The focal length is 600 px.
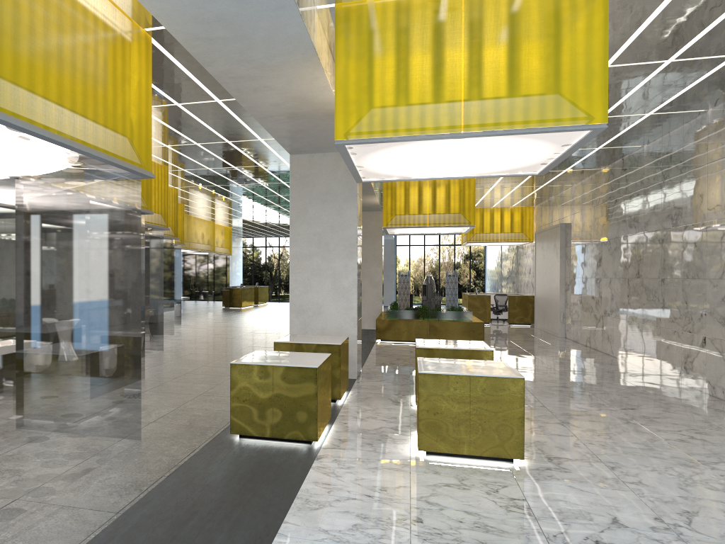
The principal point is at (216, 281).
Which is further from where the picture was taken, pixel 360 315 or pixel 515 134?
pixel 360 315

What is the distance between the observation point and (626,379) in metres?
14.4

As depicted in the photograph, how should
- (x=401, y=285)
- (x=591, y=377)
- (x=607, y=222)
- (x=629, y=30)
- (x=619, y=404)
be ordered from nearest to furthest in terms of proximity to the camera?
1. (x=629, y=30)
2. (x=619, y=404)
3. (x=591, y=377)
4. (x=607, y=222)
5. (x=401, y=285)

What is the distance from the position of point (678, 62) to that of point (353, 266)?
6.94m

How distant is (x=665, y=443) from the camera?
885 centimetres

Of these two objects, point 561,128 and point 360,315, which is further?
point 360,315

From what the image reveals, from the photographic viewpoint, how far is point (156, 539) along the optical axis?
556 cm

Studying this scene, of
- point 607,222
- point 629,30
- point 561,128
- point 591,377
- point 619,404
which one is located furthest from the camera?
point 607,222

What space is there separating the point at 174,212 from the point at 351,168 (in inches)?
593

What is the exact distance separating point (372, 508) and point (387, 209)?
16.7m

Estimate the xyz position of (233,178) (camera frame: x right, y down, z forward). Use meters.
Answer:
(0.64, -3.68, 21.59)

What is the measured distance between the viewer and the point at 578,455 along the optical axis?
8207 mm

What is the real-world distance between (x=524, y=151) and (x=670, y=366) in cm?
968

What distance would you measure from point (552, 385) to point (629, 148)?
750cm

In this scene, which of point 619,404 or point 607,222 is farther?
point 607,222

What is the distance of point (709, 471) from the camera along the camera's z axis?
757 cm

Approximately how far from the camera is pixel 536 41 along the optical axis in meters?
7.06

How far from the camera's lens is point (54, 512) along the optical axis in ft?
20.3

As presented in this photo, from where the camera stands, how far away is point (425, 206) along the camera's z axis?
21.2 meters

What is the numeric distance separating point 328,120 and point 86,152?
19.2 ft

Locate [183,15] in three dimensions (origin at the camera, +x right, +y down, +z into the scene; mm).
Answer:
(-349, -2998, 6814)

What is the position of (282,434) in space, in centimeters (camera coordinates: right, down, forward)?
(94, 219, 865)

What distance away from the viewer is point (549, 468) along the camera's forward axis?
7.66 m
